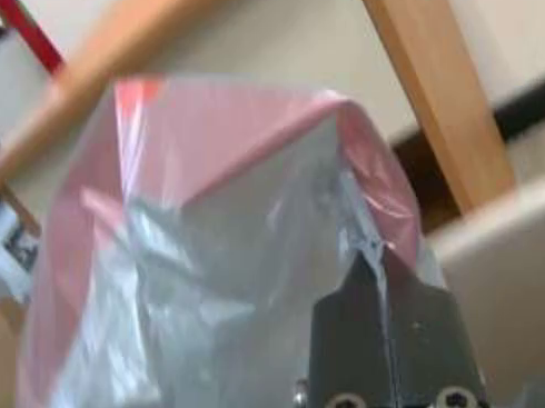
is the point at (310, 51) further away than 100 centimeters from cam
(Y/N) N
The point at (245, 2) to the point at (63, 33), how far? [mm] about 533 millimeters
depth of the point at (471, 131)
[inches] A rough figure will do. about 21 inches
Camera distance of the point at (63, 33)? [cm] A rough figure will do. about 85 centimeters
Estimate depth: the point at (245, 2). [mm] about 402 millimeters
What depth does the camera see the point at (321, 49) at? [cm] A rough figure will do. about 41 centimeters
